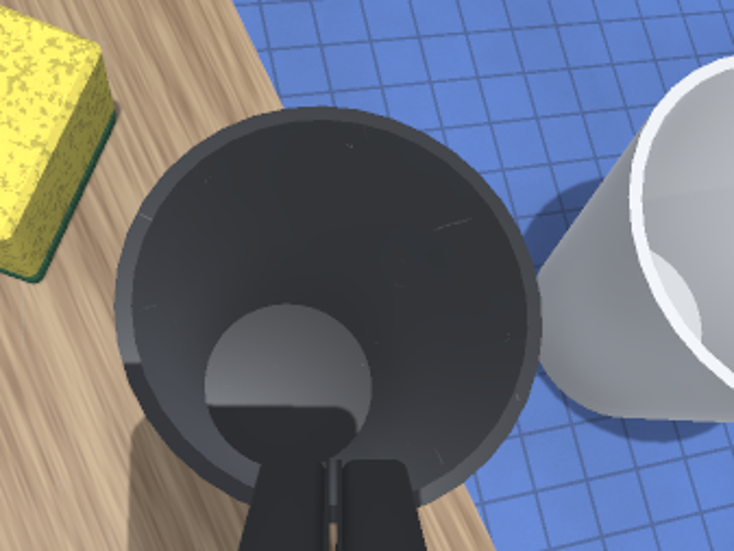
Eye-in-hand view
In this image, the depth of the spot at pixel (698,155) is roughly 218 millimeters.
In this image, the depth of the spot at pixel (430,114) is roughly 264 millimeters.
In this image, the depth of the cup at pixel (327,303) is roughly 223 millimeters.
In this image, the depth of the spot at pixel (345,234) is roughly 188 millimeters.
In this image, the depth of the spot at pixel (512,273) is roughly 150 millimeters.
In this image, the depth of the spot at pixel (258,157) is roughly 154 millimeters.
